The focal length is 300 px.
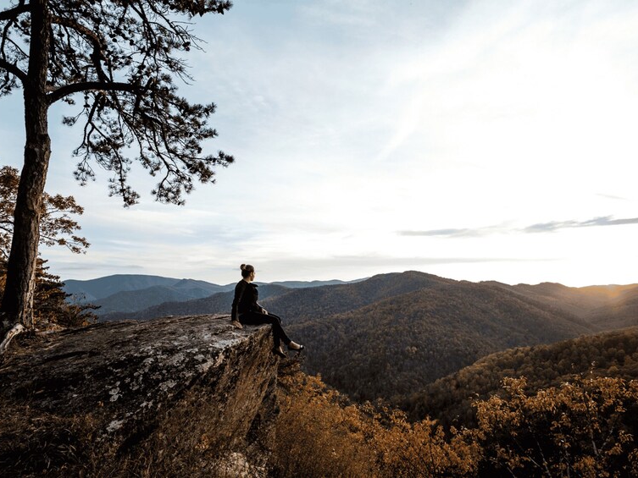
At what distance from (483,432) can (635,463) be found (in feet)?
11.6

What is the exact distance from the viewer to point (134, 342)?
214 inches

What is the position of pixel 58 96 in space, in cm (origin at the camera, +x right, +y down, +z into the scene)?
(-577, -317, 666)

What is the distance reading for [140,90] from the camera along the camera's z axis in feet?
23.2

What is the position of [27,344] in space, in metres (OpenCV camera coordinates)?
(-5.39, 1.96, 5.55)

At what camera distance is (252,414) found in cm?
655

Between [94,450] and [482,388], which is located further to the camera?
[482,388]

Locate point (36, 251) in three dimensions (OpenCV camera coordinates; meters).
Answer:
(-5.95, 0.27, 6.31)

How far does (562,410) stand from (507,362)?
67.0 meters

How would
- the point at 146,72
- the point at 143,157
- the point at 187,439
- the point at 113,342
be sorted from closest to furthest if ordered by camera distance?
the point at 187,439 → the point at 113,342 → the point at 146,72 → the point at 143,157

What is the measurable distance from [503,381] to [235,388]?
8.46 metres

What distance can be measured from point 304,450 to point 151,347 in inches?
178

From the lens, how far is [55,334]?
6.24 meters

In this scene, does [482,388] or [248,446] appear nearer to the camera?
[248,446]

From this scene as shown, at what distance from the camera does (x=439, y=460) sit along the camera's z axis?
30.7ft

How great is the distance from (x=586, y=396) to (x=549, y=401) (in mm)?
867

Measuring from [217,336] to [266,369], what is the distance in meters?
1.88

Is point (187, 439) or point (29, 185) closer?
point (187, 439)

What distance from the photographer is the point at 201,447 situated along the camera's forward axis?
14.5 feet

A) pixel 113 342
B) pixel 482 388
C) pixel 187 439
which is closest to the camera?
pixel 187 439

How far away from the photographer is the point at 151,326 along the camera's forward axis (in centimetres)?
664

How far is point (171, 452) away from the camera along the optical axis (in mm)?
4119

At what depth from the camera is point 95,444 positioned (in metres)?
3.35
